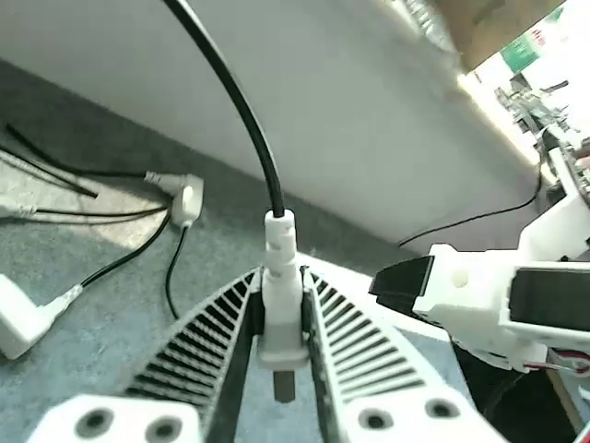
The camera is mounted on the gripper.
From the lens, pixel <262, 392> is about 388 mm away.
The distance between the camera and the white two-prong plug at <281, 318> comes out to 126 mm.
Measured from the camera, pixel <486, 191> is 661 mm away.
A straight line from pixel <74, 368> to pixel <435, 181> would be 518 mm long.
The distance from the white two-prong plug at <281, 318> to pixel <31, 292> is 260 mm.
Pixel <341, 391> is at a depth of 83 mm.
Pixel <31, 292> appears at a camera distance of 305 mm.
